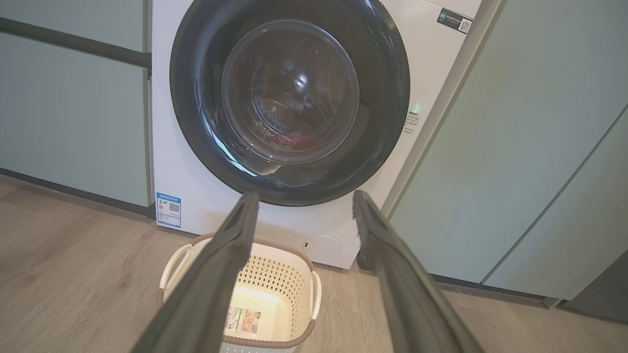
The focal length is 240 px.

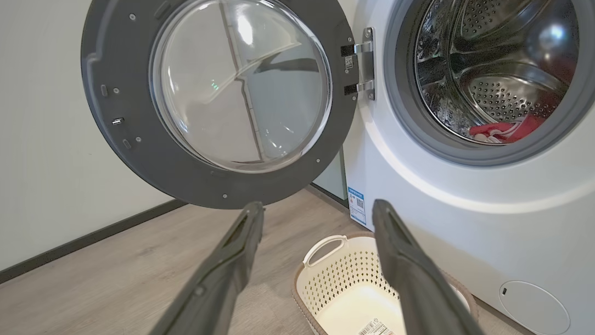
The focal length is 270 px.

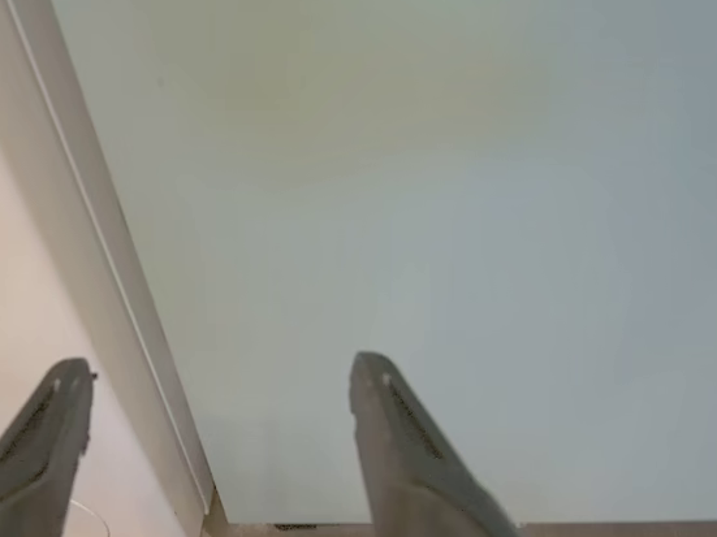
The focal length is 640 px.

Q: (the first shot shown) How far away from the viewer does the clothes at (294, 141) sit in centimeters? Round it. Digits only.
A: 57
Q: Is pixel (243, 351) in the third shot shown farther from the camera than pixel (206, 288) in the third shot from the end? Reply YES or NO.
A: YES
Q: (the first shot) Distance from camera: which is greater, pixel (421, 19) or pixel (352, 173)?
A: pixel (352, 173)
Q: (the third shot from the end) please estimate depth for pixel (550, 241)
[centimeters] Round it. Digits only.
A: 69
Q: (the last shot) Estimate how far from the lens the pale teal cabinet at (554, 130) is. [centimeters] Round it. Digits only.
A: 25
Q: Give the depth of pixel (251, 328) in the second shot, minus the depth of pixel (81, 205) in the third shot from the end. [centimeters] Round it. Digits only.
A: -15
